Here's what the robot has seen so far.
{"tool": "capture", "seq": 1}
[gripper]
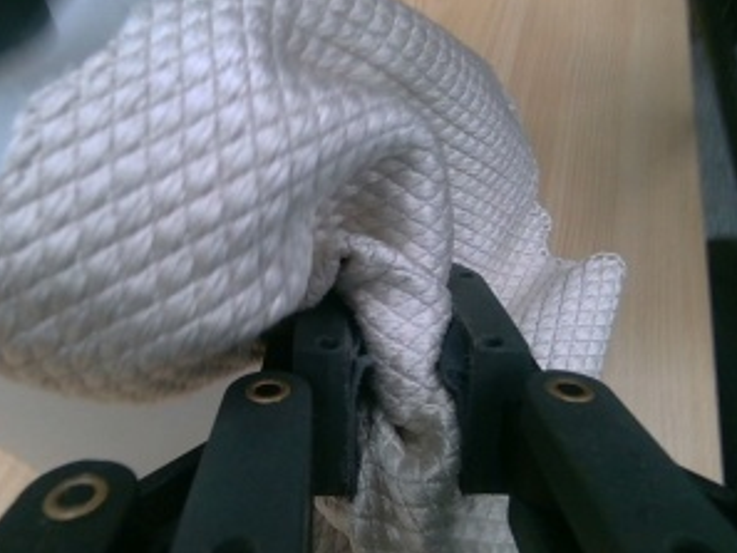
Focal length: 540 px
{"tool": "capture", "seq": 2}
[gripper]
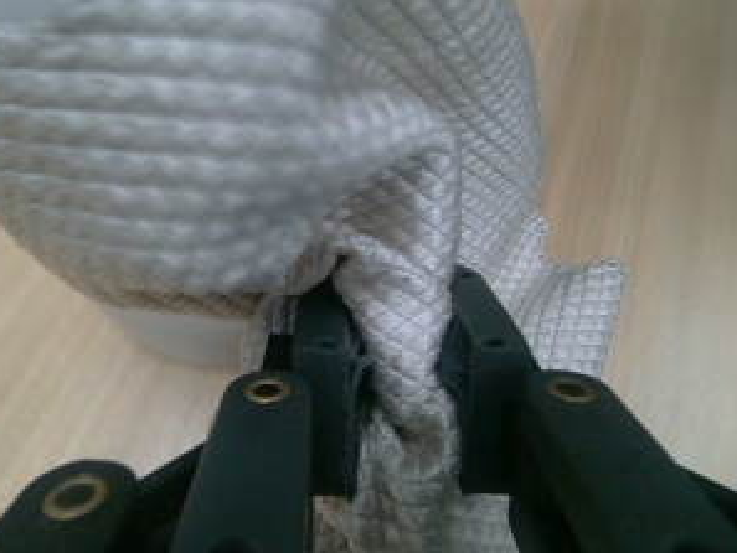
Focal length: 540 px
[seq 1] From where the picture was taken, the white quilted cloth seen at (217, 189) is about 6.3 centimeters away.
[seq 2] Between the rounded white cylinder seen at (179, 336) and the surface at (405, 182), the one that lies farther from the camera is the rounded white cylinder seen at (179, 336).
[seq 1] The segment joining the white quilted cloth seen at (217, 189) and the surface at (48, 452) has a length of 13.0 centimeters.
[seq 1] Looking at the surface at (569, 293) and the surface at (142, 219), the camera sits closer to the surface at (142, 219).
